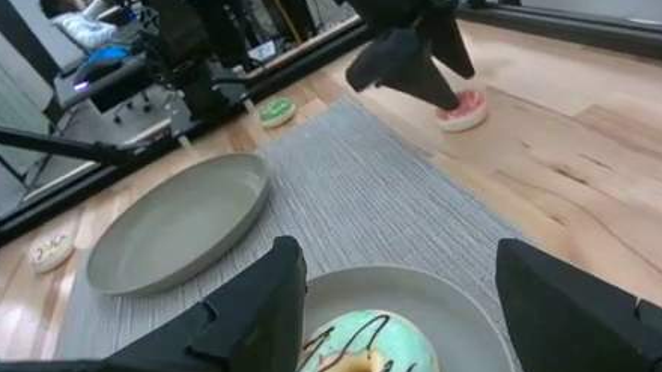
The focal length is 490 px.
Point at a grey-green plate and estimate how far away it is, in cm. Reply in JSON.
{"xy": [184, 223], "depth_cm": 49.2}
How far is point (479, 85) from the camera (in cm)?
49.6
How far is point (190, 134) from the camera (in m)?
0.703
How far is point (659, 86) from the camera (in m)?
0.378
